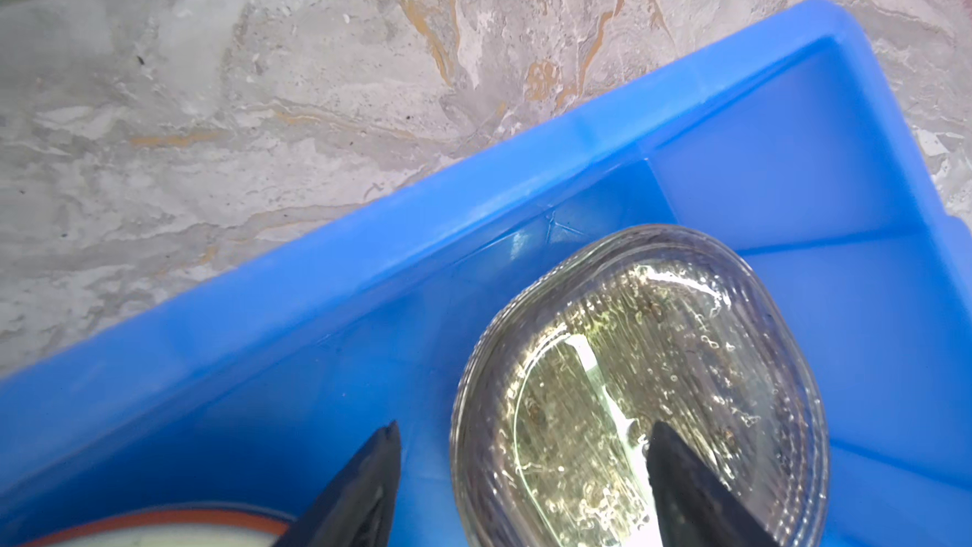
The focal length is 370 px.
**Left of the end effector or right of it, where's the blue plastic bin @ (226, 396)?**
Left

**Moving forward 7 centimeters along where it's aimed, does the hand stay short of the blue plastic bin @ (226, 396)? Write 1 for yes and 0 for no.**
0

